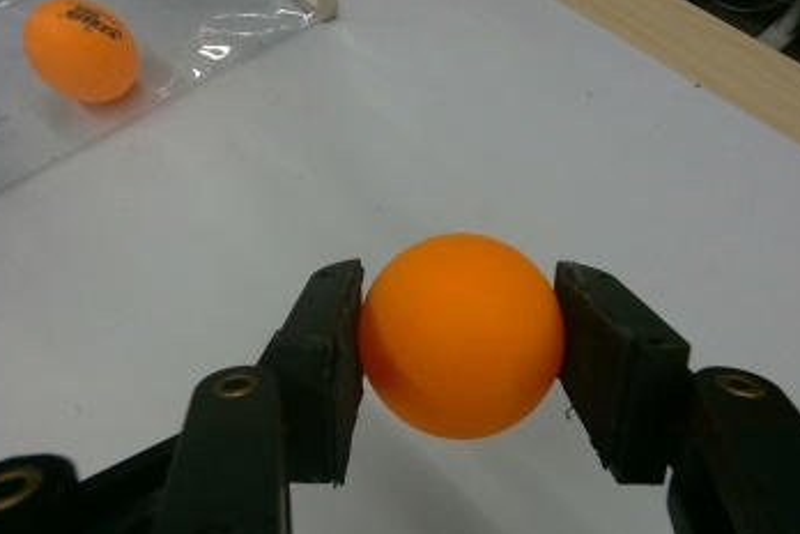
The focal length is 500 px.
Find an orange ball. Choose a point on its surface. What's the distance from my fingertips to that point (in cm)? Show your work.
Where the fingertips would meet: at (457, 300), depth ≈ 11.2 cm
Orange ball: at (460, 325), depth ≈ 7.2 cm
Forward = object depth − fingertip depth = 7.2 − 11.2 = -4.0 cm
Right of the fingertips ≈ -0.3 cm
Down from the fingertips ≈ 0.1 cm
Total distance = √(forward² + right² + down²) = √((-4.0)² + (-0.3)² + 0.1²) = 4.0 cm
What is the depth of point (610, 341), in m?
0.07
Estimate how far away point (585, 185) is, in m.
0.22
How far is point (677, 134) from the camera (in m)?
0.24
